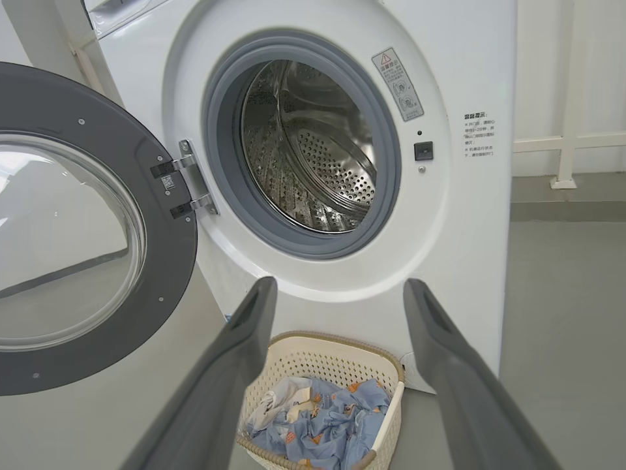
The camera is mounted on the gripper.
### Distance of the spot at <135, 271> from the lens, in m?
About 0.524 m.

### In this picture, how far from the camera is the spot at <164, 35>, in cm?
Maybe 44.3 cm.

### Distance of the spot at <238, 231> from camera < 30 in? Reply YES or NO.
YES

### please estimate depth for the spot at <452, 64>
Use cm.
30.1 cm or so.

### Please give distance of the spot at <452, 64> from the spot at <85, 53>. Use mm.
Straight line: 1961 mm.

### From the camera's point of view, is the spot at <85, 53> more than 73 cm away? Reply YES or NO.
YES

